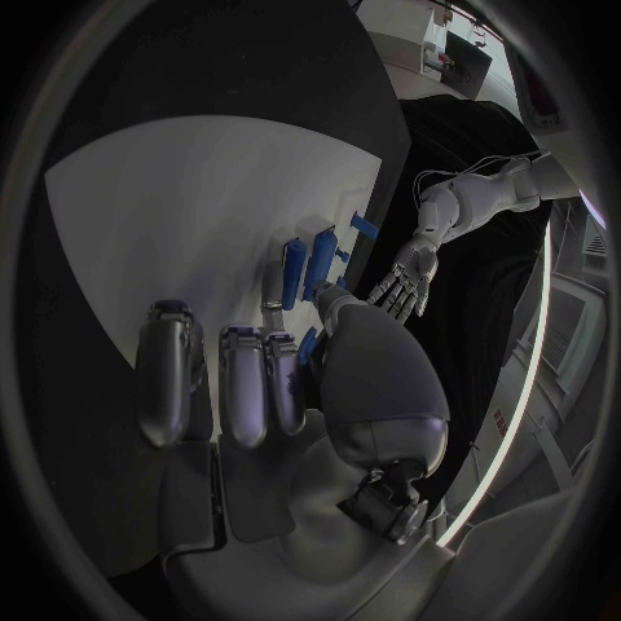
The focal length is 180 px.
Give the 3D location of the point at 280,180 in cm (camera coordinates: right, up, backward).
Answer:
(-1.7, 6.9, -10.3)

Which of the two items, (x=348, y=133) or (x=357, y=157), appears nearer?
(x=348, y=133)

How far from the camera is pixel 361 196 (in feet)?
0.817

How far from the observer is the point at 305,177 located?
0.123 m

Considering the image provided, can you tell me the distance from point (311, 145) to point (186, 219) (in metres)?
0.097

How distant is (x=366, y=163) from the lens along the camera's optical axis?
208 mm

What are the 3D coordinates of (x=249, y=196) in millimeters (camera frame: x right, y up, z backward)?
(-33, 53, -90)

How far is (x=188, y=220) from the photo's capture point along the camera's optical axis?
0.219 feet

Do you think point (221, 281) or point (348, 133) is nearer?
point (221, 281)

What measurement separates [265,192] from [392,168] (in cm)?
44.4

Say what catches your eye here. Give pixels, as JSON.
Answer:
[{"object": "block", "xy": [294, 271]}]

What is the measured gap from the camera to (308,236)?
0.145 meters

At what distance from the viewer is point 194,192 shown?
2.47 inches

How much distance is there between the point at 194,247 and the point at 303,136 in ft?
0.301

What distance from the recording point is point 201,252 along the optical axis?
81mm

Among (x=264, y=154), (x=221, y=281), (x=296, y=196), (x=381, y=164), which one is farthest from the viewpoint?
(x=381, y=164)

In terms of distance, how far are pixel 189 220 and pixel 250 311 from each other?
8.6 cm

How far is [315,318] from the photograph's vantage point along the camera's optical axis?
1.172 ft
